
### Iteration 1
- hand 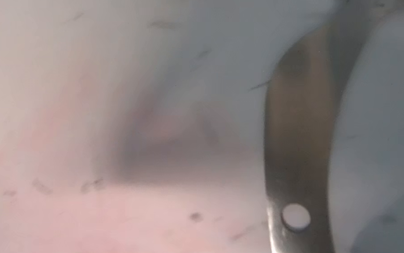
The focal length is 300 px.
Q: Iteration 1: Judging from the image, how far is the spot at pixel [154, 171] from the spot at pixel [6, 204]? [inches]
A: That's roughly 3 inches.
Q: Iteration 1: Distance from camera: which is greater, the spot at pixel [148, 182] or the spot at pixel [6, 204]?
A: I'd go with the spot at pixel [6, 204].

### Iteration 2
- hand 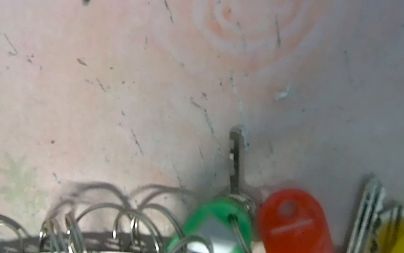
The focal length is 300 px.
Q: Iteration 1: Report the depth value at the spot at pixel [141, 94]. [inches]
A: Its depth is about 5 inches.
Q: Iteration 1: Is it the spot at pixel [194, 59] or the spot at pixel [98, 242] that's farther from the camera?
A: That would be the spot at pixel [98, 242].
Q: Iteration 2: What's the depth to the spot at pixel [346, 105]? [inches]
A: Close to 4 inches.
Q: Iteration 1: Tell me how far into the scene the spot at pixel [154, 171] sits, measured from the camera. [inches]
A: Roughly 5 inches.
